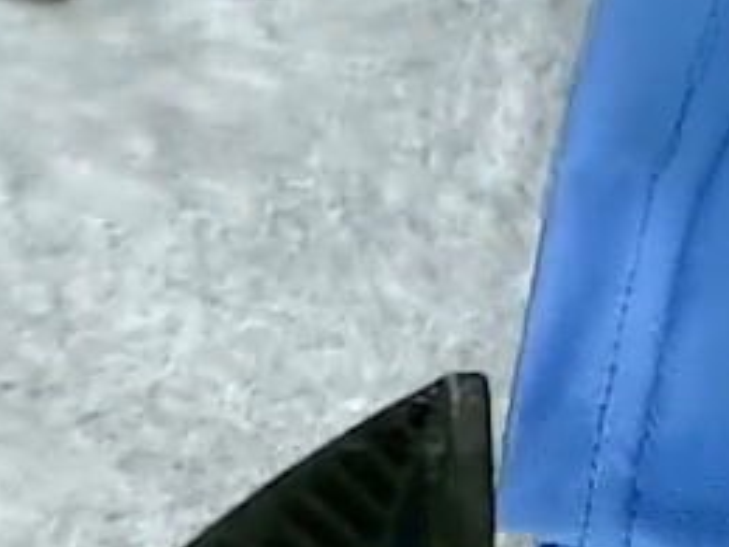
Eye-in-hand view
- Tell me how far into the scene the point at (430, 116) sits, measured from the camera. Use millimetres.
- About 155 mm from the camera.
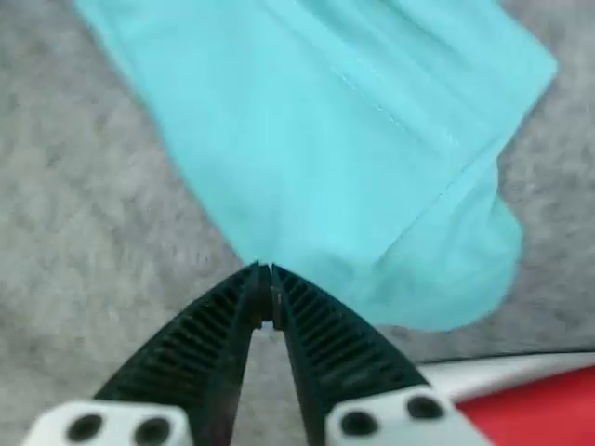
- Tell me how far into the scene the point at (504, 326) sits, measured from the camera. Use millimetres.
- About 193 mm from the camera.
